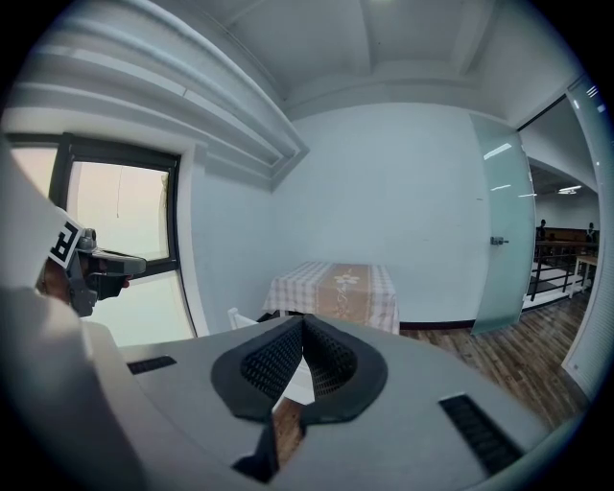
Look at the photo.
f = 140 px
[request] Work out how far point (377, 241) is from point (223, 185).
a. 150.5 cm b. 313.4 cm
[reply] a
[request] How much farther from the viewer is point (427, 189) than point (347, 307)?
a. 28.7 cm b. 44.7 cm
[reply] a
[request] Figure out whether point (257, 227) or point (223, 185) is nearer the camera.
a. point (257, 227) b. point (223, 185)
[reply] b
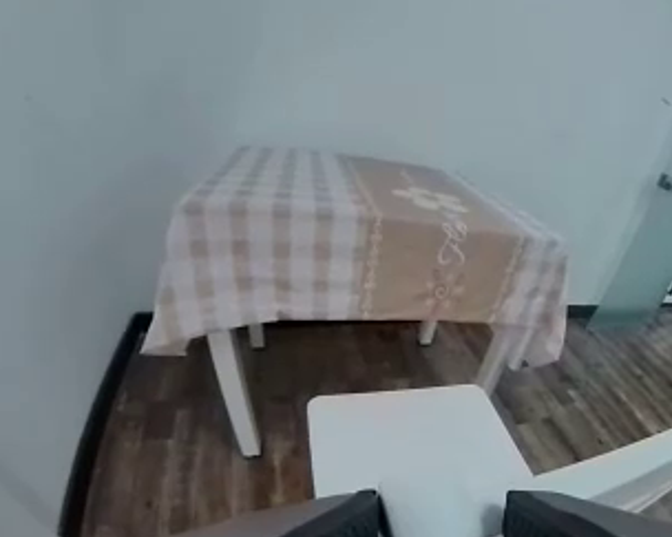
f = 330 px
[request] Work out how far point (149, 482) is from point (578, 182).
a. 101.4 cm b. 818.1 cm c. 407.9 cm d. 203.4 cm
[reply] d
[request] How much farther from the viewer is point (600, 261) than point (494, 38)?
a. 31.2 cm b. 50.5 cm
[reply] b
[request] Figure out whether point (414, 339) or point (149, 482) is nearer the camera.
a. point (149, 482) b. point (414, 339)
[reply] a
